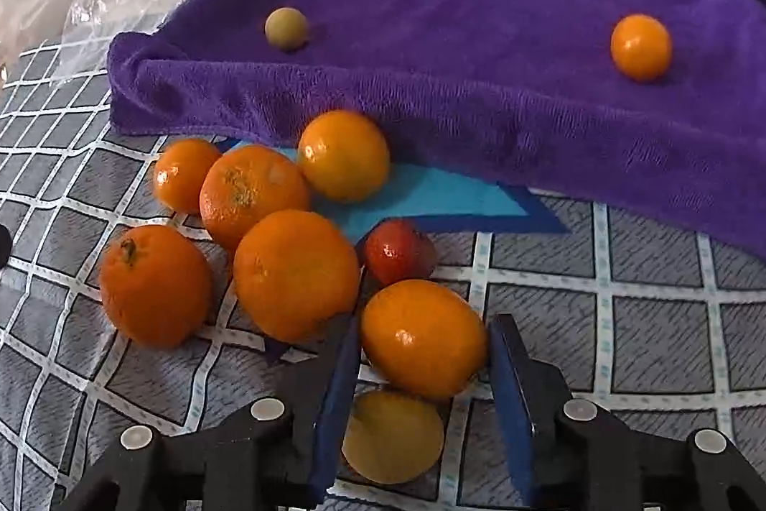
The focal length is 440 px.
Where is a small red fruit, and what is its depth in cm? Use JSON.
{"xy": [397, 254], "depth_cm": 13.1}
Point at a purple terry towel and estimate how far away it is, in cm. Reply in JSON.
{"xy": [469, 34], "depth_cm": 22.1}
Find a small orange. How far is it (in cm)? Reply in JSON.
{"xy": [253, 182], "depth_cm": 13.9}
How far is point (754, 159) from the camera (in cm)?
12.0
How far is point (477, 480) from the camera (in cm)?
10.5
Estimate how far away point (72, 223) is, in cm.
16.6
